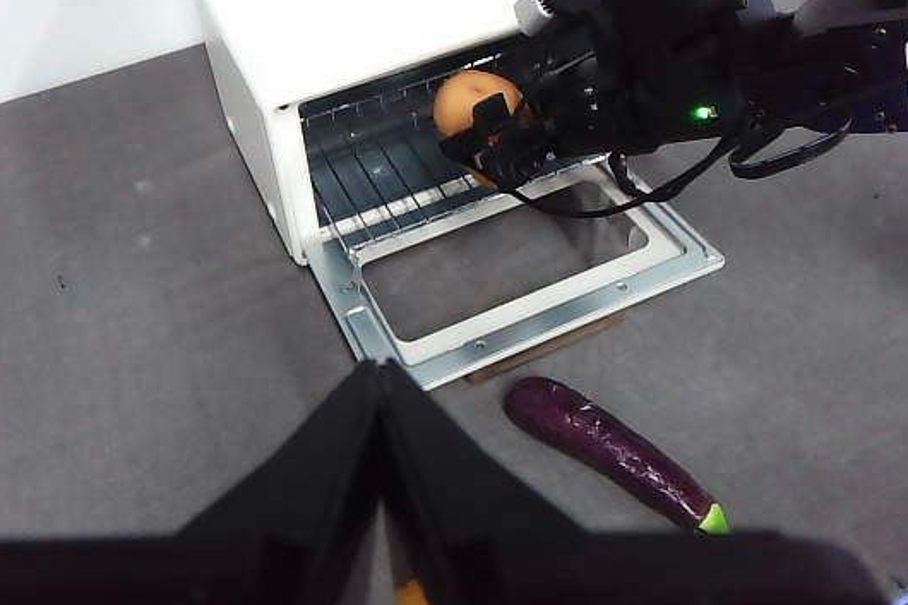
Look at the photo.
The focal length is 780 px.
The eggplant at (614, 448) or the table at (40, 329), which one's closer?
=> The eggplant is closer to the camera.
